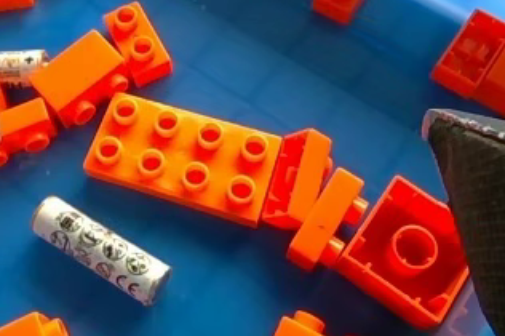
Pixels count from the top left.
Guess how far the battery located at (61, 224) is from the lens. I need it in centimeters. 19.1cm
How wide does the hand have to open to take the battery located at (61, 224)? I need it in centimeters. 1.3cm
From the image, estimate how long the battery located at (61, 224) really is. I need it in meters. 0.045m
